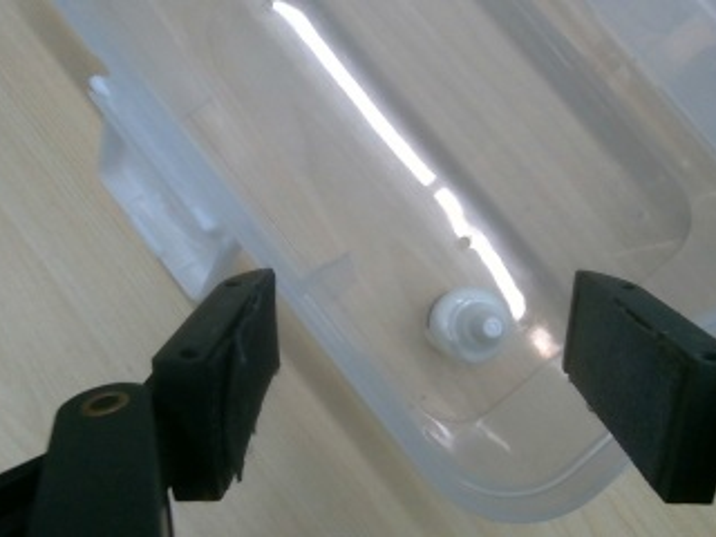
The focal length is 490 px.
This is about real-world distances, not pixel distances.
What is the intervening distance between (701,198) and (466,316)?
13.7 cm

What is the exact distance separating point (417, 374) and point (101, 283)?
0.163 m

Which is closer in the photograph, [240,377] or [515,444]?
[240,377]

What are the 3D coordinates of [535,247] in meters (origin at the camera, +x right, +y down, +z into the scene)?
(0.090, -0.011, 0.242)

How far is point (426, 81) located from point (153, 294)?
0.577ft

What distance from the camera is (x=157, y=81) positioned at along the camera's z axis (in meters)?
0.257

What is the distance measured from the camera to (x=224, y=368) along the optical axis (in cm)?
7.4

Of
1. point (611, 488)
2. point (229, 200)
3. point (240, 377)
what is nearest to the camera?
point (240, 377)

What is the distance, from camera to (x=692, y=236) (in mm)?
240

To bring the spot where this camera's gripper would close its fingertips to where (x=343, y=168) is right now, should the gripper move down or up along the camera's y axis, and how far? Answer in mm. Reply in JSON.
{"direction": "up", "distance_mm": 57}

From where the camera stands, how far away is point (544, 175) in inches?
9.65

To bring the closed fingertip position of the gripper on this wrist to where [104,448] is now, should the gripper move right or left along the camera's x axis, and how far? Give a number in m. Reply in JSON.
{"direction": "left", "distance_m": 0.043}

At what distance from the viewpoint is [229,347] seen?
0.248 ft

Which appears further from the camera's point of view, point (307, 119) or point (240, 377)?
point (307, 119)

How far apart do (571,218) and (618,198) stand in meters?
0.027

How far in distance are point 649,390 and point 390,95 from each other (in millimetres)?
210

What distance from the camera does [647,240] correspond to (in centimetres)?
24.1

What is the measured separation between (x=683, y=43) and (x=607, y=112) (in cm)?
5.8

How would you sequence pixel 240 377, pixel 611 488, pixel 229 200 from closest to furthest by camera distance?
pixel 240 377 → pixel 229 200 → pixel 611 488

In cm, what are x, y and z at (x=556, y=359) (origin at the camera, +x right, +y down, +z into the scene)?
(9.8, 4.5, 23.7)

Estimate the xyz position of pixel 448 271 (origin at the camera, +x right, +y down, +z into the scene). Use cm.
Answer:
(4.6, 0.2, 24.2)

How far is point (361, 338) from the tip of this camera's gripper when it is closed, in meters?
0.132

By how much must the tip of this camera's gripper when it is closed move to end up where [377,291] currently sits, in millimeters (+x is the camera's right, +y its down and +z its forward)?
(-4, 5, 130)

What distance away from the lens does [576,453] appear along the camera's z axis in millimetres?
233

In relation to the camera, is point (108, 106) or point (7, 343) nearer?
point (108, 106)

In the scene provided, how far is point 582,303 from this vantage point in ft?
0.310

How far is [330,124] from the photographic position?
25.1 centimetres
